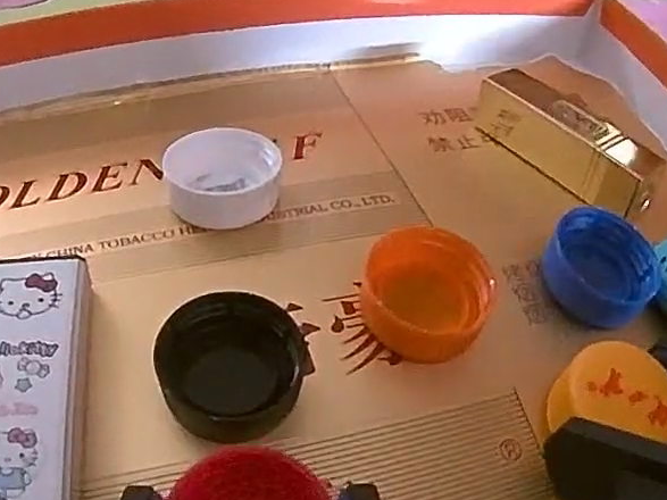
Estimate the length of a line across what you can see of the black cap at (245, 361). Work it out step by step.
Physical span ≈ 3.0 cm
Opposite edges: (161, 388), (305, 343)
Span in pixels = √((305 - 161)² + (388 - 343)²) = 151 px
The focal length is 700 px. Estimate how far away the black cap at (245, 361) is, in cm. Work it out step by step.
Distance = focal length · physical span / span in pixels = 700 · 3.0 / 151 = 13.9 cm
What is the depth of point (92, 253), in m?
0.169
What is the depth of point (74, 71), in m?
0.204
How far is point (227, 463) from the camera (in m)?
0.124
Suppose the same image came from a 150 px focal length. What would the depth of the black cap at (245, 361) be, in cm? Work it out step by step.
Distance = focal length · physical span / span in pixels = 150 · 3.0 / 151 = 3.0 cm
